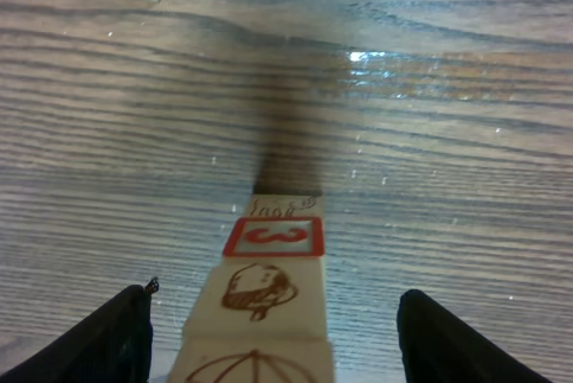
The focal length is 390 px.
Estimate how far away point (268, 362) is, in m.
0.072
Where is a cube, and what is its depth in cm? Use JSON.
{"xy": [259, 301], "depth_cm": 8.9}
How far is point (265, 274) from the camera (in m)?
0.100
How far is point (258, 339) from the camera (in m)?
0.078
